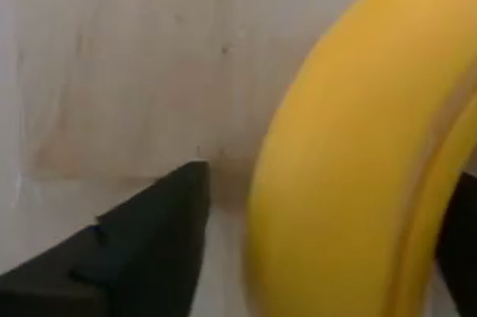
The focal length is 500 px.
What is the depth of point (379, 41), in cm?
8.1
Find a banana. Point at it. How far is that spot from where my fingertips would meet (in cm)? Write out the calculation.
Where the fingertips would meet: pixel (318, 182), depth ~ 11.0 cm
Banana: pixel (392, 153), depth ~ 7.8 cm
Ahead = object depth - fingertip depth = 7.8 - 11.0 = -3.2 cm
Right of the fingertips ~ 0.9 cm
Down from the fingertips ~ -1.0 cm
Total distance = sqrt(ahead**2 + right**2 + down**2) = sqrt((-3.2)**2 + 0.9**2 + (-1.0)**2) = 3.5 cm
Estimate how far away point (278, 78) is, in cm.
10.3
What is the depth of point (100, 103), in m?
0.103
